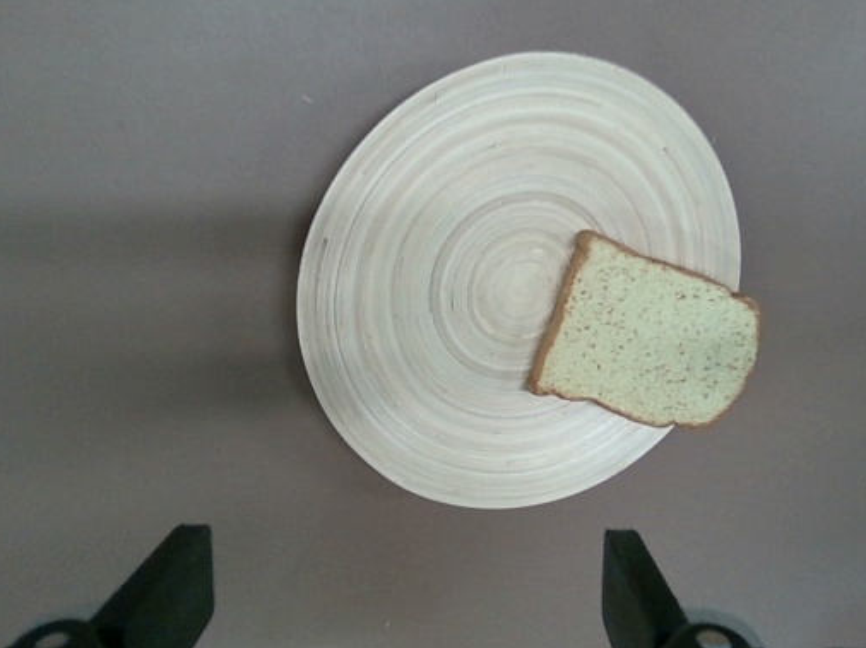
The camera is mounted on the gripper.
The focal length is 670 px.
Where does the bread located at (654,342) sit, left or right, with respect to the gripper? right
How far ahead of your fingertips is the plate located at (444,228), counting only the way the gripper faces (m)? approximately 0.263m
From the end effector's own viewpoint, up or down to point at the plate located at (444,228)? up
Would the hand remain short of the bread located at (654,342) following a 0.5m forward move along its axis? no
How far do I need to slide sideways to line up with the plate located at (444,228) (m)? 0.005m to the right
